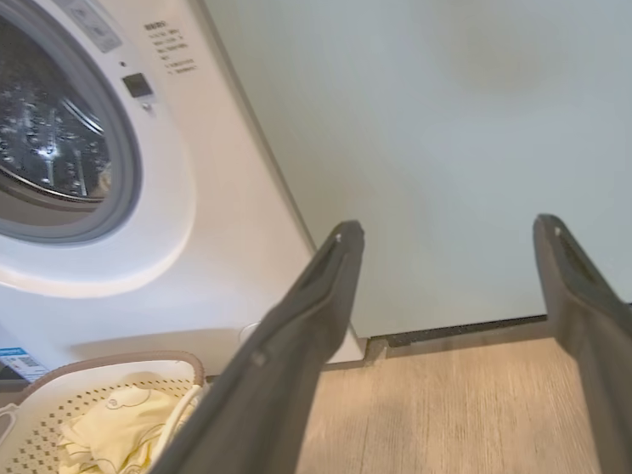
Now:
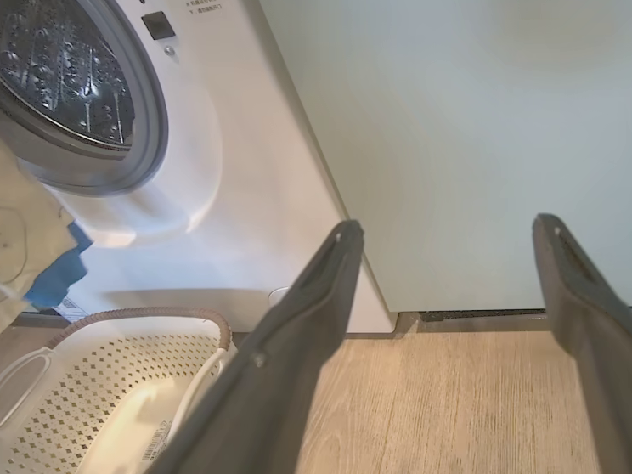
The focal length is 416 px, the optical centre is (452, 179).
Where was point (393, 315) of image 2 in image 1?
[363, 343]
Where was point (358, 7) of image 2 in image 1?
[319, 64]
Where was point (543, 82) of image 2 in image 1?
[478, 119]
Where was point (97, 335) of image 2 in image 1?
[63, 389]
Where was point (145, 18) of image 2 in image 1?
[125, 79]
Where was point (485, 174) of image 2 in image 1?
[437, 200]
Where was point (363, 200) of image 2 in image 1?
hidden
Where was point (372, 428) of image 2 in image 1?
[348, 453]
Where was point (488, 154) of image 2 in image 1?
[438, 182]
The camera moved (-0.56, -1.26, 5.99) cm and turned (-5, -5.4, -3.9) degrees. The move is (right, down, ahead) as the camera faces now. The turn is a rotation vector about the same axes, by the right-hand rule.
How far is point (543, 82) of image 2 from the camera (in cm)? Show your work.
Match in image 1: (478, 119)
Lens distortion: small
With the camera's turn undone = (478, 119) rotated by (5, 5.4, 3.9) degrees = (524, 84)
Shift in x = 524 - 543 = -19 px
Pixels from centre = 524 - 452 = 72 px
Depth = (focal length · move right - pixels from centre · move ahead) / shift = (416 · (-0.56) - 72 · 5.99) / (-19) = (-232.96 - 431.28) / (-19) = -664.24 / (-19) = 35.0 cm
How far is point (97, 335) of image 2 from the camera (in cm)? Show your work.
Match in image 1: (63, 389)
Lens distortion: too large to triangulate
Depth by eye ≈ 56.8 cm
